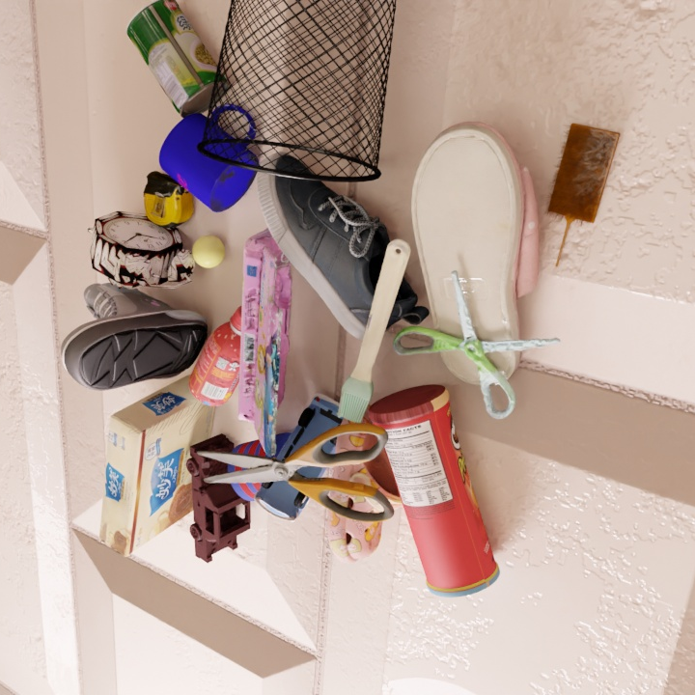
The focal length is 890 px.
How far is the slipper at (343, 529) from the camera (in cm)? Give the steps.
Edges: (363, 434), (351, 562)
Real size across the line of sight ~ 14.6 cm
Size in the image = sqrt((363 - 351)**2 + (562 - 434)**2) = 129 px
Distance = focal length * real size / size in the image = 890 * 14.6 / 129 = 100.7 cm
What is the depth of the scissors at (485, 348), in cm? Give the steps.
Edges: (398, 332), (514, 409)
Real size across the line of sight ~ 13.8 cm
Size in the image = sqrt((514 - 398)**2 + (409 - 332)**2) = 139 px
Distance = focal length * real size / size in the image = 890 * 13.8 / 139 = 88.4 cm
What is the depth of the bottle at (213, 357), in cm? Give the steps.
Edges: (232, 314), (224, 403)
Real size across the line of sight ~ 11.0 cm
Size in the image = sqrt((232 - 224)**2 + (403 - 314)**2) = 89 px
Distance = focal length * real size / size in the image = 890 * 11.0 / 89 = 110.0 cm
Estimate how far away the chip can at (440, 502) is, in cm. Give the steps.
Edges: (399, 390), (456, 594)
Real size across the line of sight ~ 22.9 cm
Size in the image = sqrt((456 - 399)**2 + (594 - 390)**2) = 212 px
Distance = focal length * real size / size in the image = 890 * 22.9 / 212 = 96.1 cm
